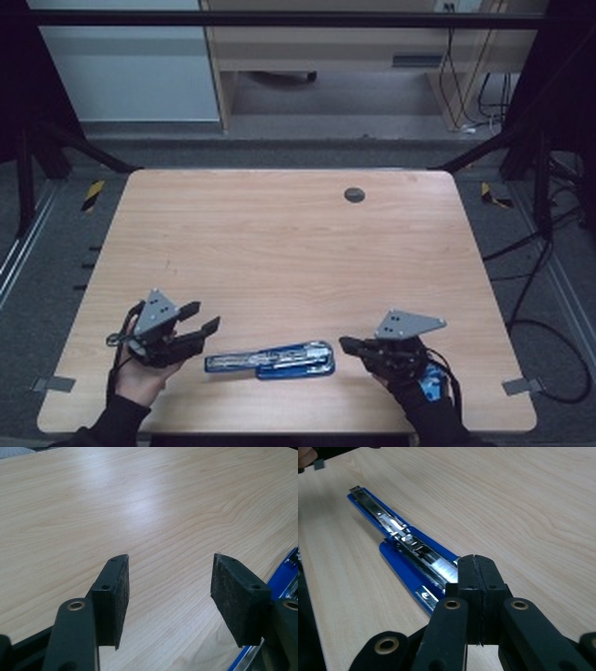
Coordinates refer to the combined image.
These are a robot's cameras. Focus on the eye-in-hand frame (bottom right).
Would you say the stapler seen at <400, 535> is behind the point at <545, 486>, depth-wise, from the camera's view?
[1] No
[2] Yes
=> 1
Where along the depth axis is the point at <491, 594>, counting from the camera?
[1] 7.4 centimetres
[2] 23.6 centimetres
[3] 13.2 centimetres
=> 1
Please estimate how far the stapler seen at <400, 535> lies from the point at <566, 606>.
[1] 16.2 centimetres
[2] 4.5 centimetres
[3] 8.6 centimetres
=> 1
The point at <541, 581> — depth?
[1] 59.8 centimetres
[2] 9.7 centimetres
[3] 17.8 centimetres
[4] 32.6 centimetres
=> 3
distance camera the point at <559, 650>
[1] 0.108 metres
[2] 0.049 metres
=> 2
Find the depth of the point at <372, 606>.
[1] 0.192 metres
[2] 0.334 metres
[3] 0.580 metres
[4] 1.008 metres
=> 1
